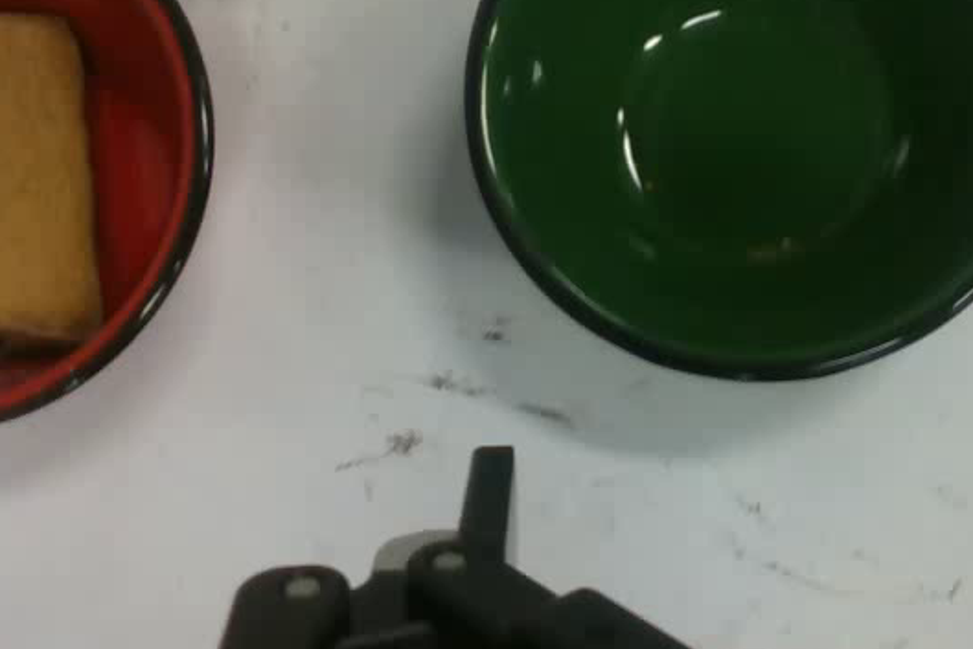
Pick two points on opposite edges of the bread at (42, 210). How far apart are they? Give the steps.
Physical size ~ 10.2 cm
Edges: (42, 17), (42, 342)
Size in pixels = 342 - 17 = 325 px
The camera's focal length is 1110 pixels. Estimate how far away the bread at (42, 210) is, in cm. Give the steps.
Distance from the camera = focal length * physical size / size in pixels = 1110 * 10.2 / 325 = 34.8 cm
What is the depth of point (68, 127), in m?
0.36
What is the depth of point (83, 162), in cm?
35.9
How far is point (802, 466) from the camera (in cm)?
35.0
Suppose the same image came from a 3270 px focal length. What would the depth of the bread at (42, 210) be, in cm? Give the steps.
Distance from the camera = focal length * physical size / size in pixels = 3270 * 10.2 / 325 = 102.6 cm
